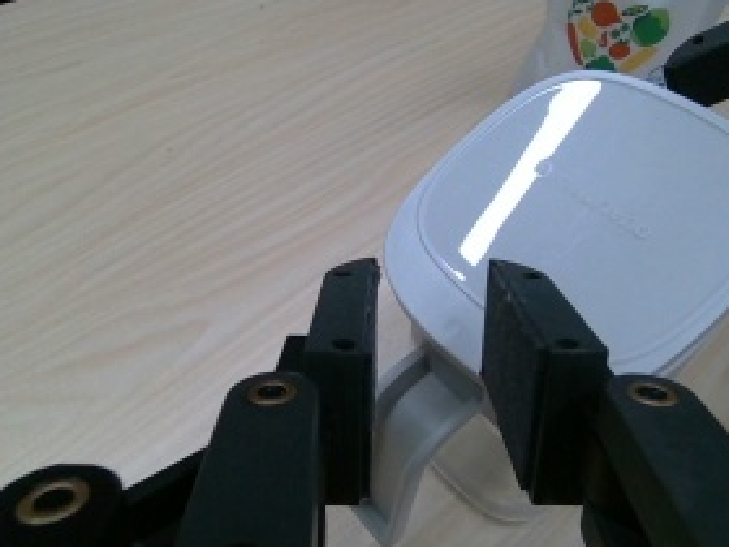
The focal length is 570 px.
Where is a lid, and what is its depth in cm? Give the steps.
Pixel: (605, 186)
Edge pixels: (475, 129), (699, 336)
Size in pixels = √((699 − 475)² + (336 − 129)²) = 305 px
True size ≈ 7.9 cm
Distance = focal length × true size ÷ size in pixels = 570 × 7.9 ÷ 305 = 14.8 cm
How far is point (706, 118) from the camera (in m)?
0.145
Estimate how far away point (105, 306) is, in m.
0.264
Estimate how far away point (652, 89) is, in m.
0.152
